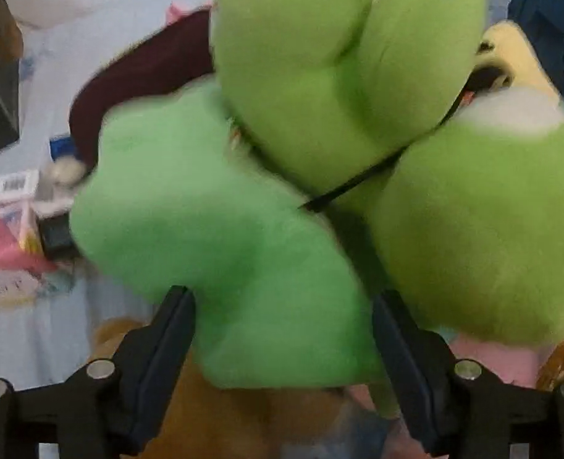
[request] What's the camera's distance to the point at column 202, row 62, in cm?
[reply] The point at column 202, row 62 sits about 28.5 cm away.
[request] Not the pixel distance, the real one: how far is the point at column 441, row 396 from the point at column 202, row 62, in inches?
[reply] roughly 11.5 in
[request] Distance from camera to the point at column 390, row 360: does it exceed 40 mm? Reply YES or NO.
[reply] YES.
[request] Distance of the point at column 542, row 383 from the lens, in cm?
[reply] Depth: 19.6 cm.
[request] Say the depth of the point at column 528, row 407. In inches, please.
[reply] I'd say 2.4 in.
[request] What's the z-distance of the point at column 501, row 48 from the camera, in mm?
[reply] 219 mm, roughly.
